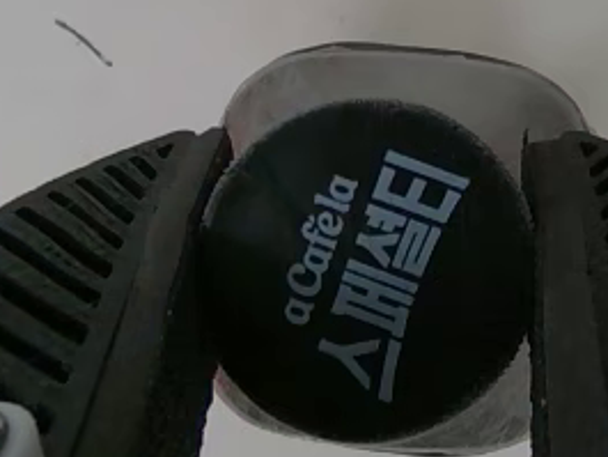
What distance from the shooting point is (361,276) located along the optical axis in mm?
95

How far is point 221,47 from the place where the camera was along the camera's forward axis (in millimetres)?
271

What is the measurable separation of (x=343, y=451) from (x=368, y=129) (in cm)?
19.0

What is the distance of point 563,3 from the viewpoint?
253 millimetres

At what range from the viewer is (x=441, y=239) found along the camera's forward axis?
9.3 cm

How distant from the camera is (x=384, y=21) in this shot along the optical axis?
262mm

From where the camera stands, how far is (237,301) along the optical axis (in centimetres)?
10.0

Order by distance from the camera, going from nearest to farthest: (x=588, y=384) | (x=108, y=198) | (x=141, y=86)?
(x=588, y=384) < (x=108, y=198) < (x=141, y=86)

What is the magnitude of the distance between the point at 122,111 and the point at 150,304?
197 millimetres

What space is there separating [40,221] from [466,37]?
7.14 inches

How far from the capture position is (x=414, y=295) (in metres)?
0.095

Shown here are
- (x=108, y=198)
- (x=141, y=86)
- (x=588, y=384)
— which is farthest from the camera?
(x=141, y=86)

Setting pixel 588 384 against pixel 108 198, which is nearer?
pixel 588 384

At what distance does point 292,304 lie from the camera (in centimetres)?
9.8

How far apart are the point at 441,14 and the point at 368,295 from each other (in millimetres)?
181

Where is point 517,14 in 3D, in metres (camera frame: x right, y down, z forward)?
(0.062, -0.062, 0.255)

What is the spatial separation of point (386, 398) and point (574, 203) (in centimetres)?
2.9

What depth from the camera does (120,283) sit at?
9.2 centimetres

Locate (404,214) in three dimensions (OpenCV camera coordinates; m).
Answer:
(0.010, -0.001, 0.093)

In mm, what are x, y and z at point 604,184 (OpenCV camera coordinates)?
(35, -5, 102)

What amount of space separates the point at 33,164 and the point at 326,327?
0.674 ft

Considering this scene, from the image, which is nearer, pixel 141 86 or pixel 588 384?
pixel 588 384
